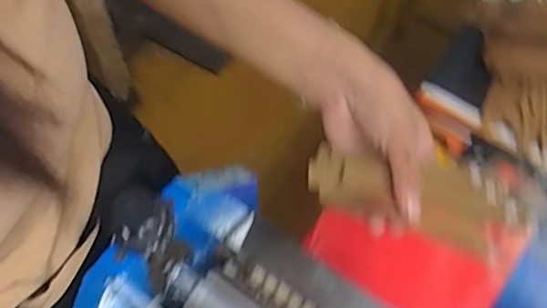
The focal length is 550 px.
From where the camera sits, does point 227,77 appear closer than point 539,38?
No

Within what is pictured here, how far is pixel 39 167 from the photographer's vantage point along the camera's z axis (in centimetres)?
26.5

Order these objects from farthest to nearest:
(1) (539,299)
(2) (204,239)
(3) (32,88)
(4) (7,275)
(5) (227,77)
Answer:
(5) (227,77), (1) (539,299), (2) (204,239), (4) (7,275), (3) (32,88)

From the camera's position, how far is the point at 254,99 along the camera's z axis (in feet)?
5.445

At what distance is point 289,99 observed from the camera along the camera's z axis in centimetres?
160.3

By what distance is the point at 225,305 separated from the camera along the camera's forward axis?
413 mm

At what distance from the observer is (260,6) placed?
0.409 metres

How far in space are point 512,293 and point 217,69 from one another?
1218 millimetres

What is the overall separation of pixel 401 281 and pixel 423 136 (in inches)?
12.87

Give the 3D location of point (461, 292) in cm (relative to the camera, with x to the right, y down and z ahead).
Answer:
(21.6, 16.0, 63.3)

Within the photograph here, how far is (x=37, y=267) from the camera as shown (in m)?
0.388

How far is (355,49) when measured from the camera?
1.315 ft

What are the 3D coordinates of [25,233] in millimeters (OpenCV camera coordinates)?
(-164, 53, 364)

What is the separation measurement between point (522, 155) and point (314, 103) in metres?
0.387

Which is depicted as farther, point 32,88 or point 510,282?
point 510,282

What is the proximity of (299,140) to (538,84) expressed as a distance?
0.969 m

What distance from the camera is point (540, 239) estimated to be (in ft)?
2.012

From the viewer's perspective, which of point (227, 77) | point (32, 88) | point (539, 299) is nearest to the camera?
point (32, 88)

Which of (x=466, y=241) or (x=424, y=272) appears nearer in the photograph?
(x=466, y=241)

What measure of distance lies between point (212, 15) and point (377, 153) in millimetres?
159

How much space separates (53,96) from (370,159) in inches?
8.78

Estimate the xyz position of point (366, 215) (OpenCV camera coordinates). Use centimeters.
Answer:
(6.7, 4.4, 39.8)

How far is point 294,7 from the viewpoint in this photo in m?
0.409
